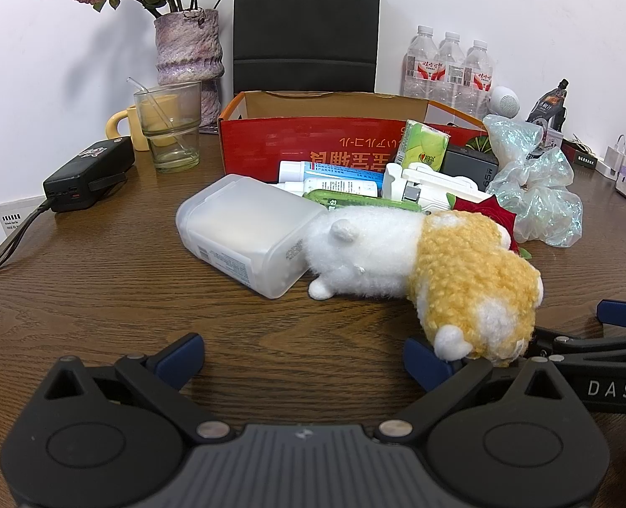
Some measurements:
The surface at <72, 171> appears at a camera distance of 267 mm.
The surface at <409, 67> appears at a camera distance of 548 mm.
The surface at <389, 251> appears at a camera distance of 151 mm.
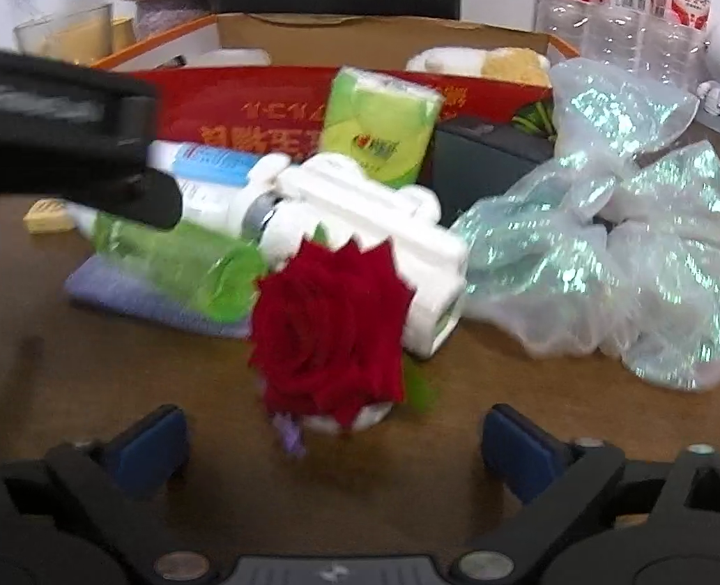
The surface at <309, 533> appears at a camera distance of 135 mm.
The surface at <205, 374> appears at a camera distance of 180 mm.
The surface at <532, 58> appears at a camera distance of 368 mm.
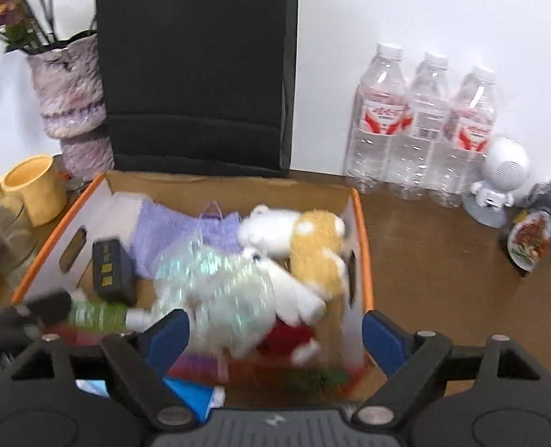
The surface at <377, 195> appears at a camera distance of 516 mm.
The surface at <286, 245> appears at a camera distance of 370 mm.
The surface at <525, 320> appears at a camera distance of 335 mm.
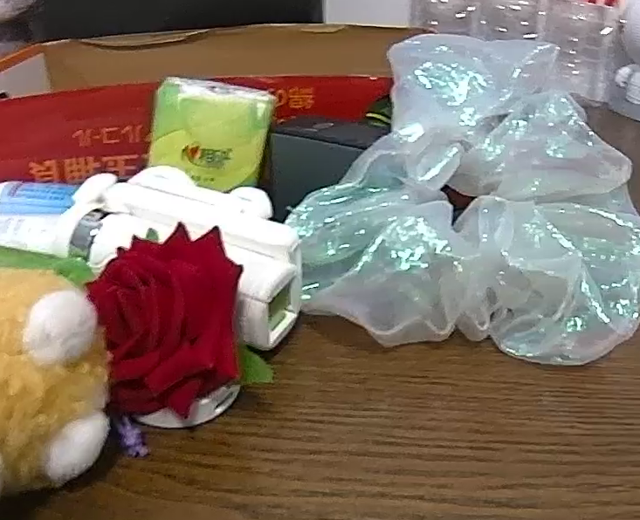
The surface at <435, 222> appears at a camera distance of 222 mm.
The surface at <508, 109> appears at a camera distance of 246 mm.
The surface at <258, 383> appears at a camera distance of 210 mm.
